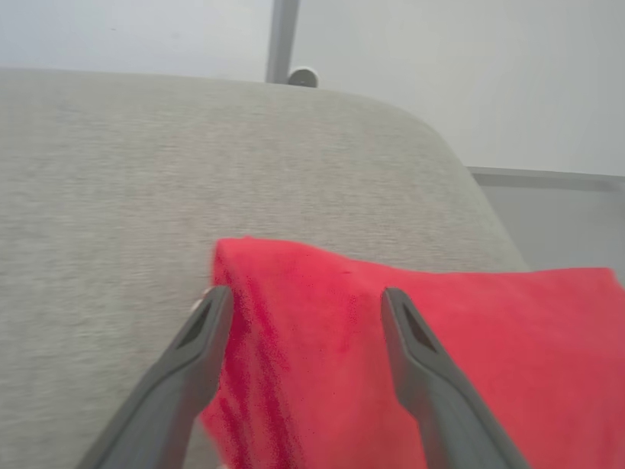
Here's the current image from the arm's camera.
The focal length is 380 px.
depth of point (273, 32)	43 centimetres
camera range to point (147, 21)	40 centimetres
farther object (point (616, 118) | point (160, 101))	Point (616, 118)
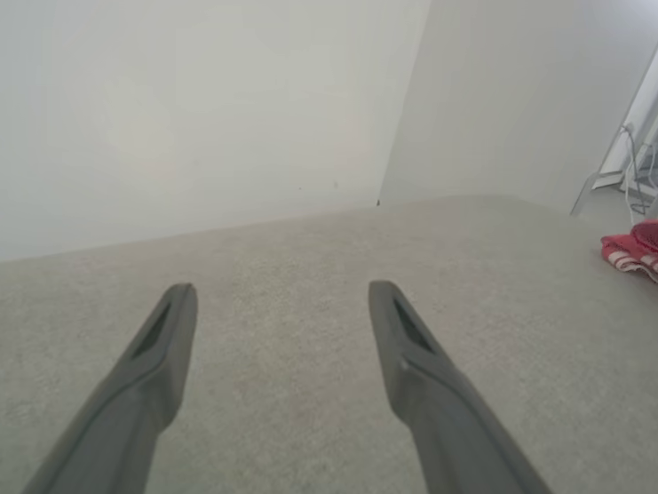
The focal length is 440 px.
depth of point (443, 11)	65 centimetres
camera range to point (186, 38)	44 centimetres
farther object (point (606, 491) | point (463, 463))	Point (606, 491)
